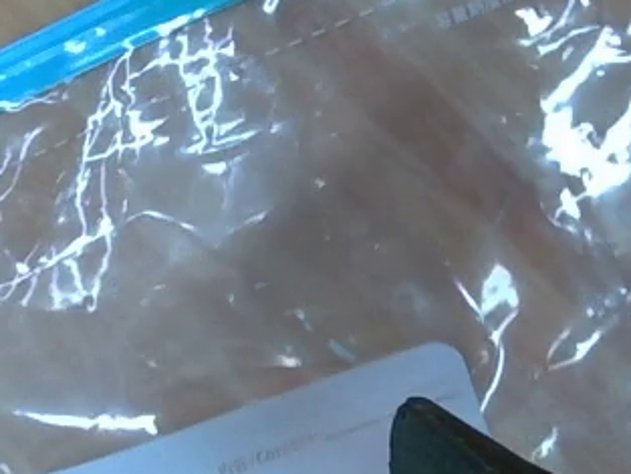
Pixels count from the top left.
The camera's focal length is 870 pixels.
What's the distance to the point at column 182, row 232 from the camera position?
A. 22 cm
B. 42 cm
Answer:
A
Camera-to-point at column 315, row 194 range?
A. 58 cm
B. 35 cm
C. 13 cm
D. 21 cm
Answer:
D
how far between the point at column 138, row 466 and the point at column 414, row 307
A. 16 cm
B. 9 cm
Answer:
B
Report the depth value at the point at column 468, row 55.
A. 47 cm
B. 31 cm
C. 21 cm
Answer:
C
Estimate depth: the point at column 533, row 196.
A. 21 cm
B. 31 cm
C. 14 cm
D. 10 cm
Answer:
A
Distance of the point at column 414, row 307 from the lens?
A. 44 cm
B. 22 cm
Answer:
B
